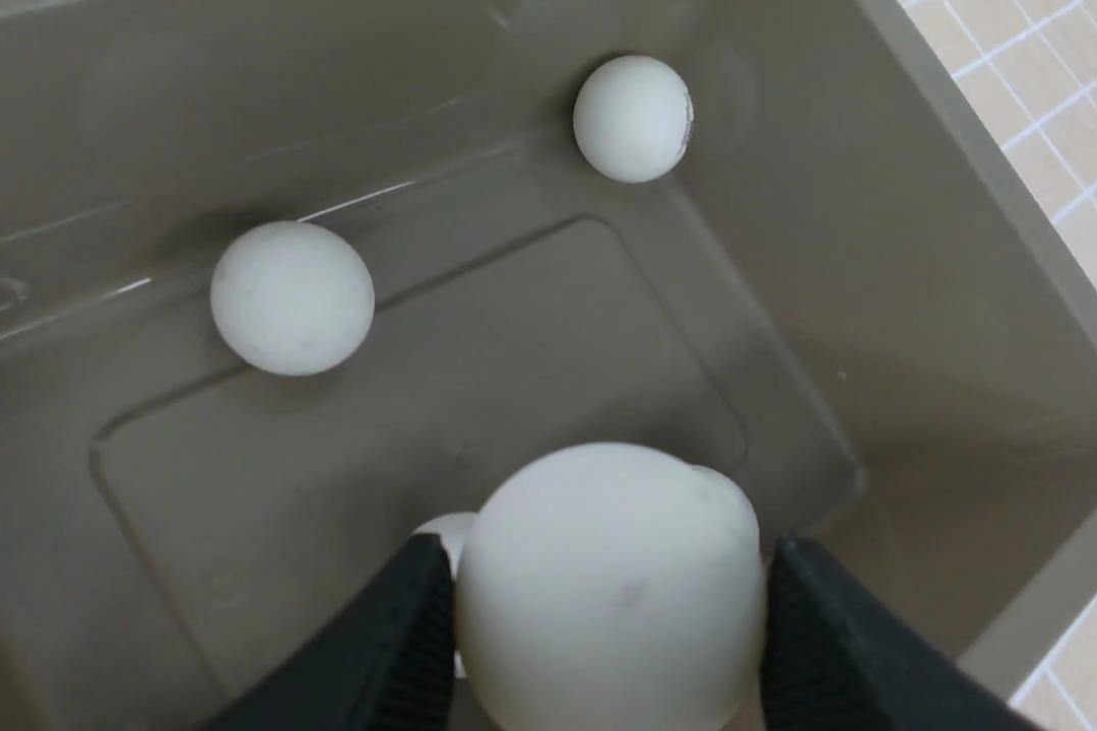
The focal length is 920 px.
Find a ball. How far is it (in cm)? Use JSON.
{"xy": [289, 280], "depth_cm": 22.0}
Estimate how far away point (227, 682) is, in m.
0.222
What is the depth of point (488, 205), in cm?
30.1
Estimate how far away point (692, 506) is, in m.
0.111
